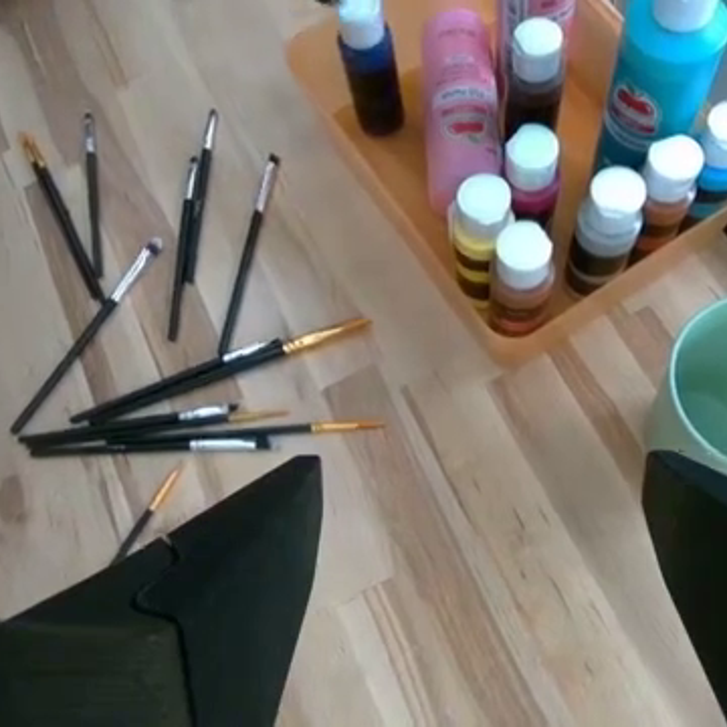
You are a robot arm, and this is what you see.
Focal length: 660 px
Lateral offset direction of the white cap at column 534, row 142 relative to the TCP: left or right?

Right

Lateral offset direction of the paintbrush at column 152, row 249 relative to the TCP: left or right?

Left

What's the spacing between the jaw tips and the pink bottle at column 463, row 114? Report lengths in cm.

~34.1 cm

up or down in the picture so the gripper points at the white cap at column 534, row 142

Up

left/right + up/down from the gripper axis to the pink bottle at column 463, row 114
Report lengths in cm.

0.7 cm to the right, then 5.8 cm up

